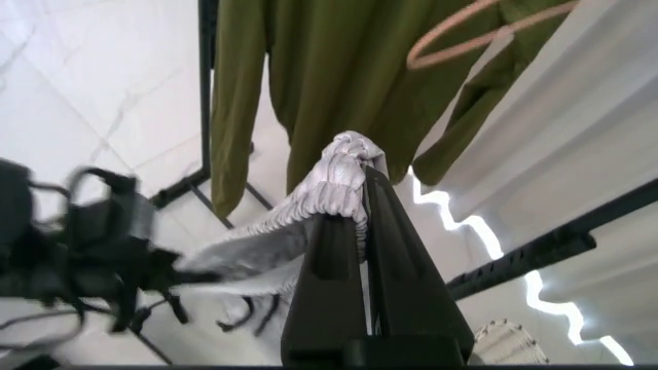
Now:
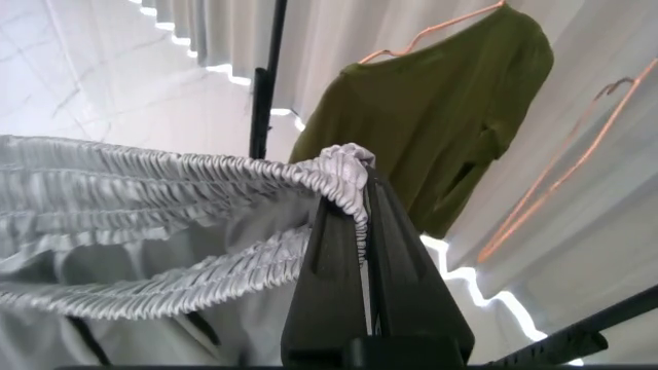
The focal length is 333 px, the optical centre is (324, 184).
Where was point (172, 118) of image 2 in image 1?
[114, 23]
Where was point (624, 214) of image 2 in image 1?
[607, 131]
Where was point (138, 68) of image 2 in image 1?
out of view
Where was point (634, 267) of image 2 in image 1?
[606, 187]
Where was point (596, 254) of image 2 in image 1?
[571, 174]
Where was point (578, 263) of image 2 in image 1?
[551, 184]
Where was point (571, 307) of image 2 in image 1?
[538, 229]
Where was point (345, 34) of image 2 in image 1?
out of view
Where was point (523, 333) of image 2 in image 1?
[487, 253]
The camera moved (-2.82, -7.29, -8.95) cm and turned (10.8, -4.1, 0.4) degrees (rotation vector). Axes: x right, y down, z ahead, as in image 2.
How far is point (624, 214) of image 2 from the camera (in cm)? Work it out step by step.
Same point in image 1: (607, 131)
Lens distortion: too large to triangulate
Depth by eye ≈ 92.0 cm
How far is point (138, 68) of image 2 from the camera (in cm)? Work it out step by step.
Same point in image 1: out of view, so can't triangulate
Depth by eye ≈ 182.9 cm
